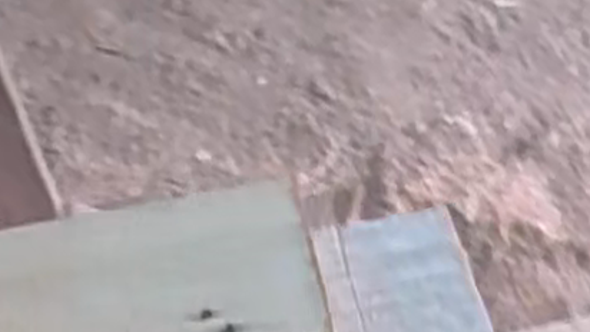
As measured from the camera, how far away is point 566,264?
1472mm

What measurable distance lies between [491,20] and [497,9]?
23 mm

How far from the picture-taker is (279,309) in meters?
0.524

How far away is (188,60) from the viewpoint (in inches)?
73.70

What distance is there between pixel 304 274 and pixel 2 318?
15.1 cm

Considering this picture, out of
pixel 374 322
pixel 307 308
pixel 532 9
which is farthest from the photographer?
pixel 532 9

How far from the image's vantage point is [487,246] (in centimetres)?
153.0

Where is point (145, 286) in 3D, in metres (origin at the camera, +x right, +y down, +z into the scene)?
(-0.073, 0.060, 0.537)

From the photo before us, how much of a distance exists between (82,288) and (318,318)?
12.1 centimetres

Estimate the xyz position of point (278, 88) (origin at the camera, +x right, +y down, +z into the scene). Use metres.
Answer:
(-0.026, -0.126, 1.767)

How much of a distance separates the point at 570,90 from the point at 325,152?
0.386 meters

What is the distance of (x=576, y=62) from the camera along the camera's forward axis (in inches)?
65.86

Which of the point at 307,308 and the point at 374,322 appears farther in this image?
the point at 374,322

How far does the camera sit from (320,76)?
5.762 ft

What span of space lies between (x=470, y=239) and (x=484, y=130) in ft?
0.609

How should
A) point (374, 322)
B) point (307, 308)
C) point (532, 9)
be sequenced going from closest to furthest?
point (307, 308) < point (374, 322) < point (532, 9)

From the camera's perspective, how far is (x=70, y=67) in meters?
1.949

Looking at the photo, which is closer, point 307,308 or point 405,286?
point 307,308

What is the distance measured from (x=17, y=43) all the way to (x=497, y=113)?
0.862 meters

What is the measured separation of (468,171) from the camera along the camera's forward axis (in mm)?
1615

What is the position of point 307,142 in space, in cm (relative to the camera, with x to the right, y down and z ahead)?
(1.9, -3.7, 171.3)

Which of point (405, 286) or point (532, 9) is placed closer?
point (405, 286)

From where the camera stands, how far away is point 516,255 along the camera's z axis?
1.497 m
